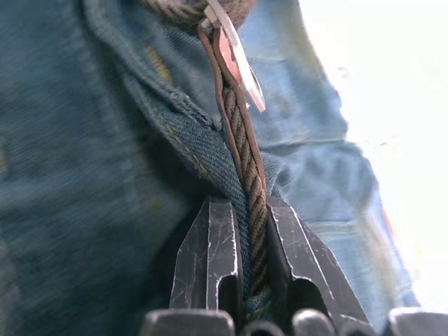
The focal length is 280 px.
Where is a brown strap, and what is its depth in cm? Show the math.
Location: (231, 97)
Endpoints: (216, 30), (267, 278)
Apparent size = √((267 - 216)² + (278 - 30)²) = 253 px
Real size ≈ 7.8 cm
Depth = focal length · real size / apparent size = 280 · 7.8 / 253 = 8.6 cm
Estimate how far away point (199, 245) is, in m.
0.067
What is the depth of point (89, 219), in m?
0.085
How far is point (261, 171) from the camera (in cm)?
8.5
